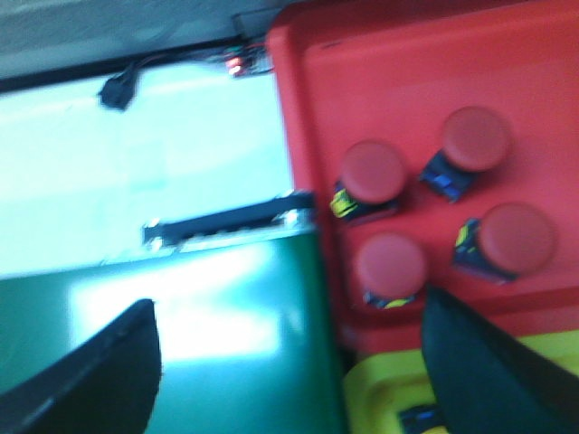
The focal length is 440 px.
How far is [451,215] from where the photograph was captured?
314 mm

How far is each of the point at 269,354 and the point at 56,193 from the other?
233mm

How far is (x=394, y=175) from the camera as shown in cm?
24.8

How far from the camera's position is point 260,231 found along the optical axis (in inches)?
10.17

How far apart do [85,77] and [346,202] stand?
0.258 m

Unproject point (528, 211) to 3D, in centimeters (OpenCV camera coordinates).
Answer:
(12.3, 0.2, 23.3)

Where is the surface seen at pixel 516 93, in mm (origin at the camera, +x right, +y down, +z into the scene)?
(166, -85, 332)

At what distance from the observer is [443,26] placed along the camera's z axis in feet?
1.137

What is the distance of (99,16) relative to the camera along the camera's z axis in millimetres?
302

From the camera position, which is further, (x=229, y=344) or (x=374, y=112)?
(x=374, y=112)

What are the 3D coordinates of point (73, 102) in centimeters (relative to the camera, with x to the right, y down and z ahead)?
(-18.7, -9.0, 38.2)

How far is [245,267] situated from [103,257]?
0.487 feet

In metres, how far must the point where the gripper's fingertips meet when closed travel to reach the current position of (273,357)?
0.130

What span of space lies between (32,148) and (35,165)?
0.64 inches

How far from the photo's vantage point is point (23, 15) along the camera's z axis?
29.1 cm

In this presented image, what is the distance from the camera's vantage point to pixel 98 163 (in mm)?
362

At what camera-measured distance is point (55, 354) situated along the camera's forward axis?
0.253 m

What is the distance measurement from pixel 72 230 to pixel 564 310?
346 mm

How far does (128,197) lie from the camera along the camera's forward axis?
1.152 feet

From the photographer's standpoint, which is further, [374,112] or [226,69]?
[226,69]

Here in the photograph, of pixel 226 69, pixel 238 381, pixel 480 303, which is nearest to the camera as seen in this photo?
pixel 238 381

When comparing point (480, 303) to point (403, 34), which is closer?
point (480, 303)

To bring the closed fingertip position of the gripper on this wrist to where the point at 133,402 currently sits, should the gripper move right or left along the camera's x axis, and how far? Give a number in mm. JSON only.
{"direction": "left", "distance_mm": 35}

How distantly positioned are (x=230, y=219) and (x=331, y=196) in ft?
0.289

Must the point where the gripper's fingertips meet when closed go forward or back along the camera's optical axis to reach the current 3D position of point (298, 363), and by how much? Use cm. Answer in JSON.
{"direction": "forward", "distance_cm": 11.8}

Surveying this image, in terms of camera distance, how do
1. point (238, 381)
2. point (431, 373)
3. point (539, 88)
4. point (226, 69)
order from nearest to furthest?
point (431, 373) → point (238, 381) → point (539, 88) → point (226, 69)

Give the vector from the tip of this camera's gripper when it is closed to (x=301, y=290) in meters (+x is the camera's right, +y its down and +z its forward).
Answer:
(0.004, 0.014, 0.127)
